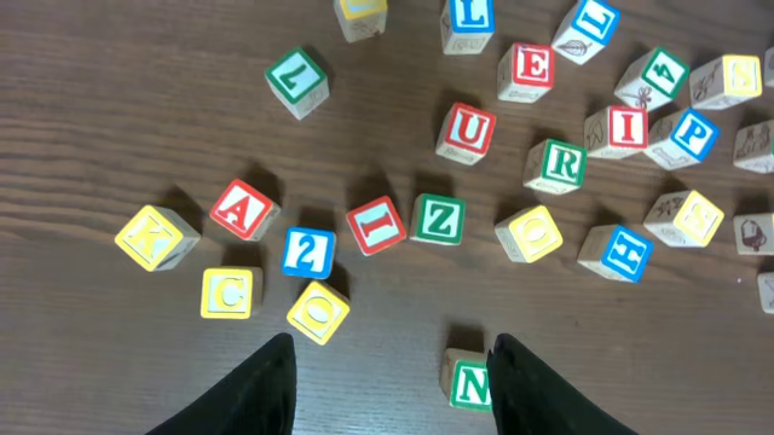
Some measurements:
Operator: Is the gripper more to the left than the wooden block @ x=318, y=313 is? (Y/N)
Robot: N
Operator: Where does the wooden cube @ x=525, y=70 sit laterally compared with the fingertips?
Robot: 94 millimeters right to line up with the wooden cube @ x=525, y=70.
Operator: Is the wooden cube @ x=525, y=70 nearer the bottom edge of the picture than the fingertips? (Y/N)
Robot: N.
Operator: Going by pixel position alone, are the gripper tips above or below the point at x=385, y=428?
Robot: In the frame, the gripper tips are above the point at x=385, y=428.
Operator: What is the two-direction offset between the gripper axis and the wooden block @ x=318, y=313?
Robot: To center the wooden block @ x=318, y=313 on the tool axis, the gripper moves 44 millimeters left and 89 millimeters down.
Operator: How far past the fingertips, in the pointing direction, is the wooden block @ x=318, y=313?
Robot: 123 millimeters in the pointing direction.
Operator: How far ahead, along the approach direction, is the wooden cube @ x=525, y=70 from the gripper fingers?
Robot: 217 millimeters in the pointing direction.
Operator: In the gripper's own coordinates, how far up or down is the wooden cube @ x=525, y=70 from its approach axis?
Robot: For the arm to point straight at the wooden cube @ x=525, y=70, its up/down shift in the gripper's frame is 45 millimeters up.
